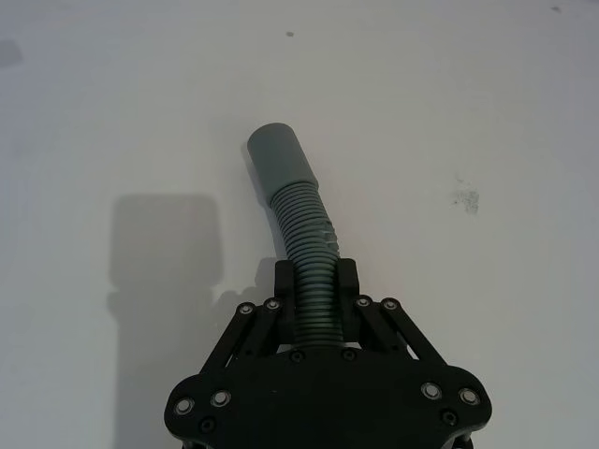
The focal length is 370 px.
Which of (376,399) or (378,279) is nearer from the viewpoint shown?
(376,399)

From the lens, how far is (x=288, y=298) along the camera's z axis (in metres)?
0.150

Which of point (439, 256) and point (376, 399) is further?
point (439, 256)

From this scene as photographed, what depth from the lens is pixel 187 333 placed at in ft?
0.460

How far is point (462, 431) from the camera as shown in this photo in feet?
0.309

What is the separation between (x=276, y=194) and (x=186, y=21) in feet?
0.436

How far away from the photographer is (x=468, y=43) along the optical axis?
0.753 ft

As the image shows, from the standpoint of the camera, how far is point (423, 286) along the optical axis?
6.01 inches

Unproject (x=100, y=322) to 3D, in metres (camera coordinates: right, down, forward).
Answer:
(-0.078, 0.038, 0.142)

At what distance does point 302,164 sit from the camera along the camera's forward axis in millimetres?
174

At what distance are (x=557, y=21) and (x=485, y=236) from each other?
18.6 cm

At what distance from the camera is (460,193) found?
0.178m

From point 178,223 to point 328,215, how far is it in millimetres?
67

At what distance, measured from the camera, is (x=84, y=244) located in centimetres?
15.6

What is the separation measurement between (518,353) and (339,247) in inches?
3.30

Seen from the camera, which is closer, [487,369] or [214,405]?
[214,405]

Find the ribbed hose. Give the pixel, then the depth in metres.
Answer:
(304,238), 0.165 metres

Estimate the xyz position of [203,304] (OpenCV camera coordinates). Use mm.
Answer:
(-39, 32, 147)
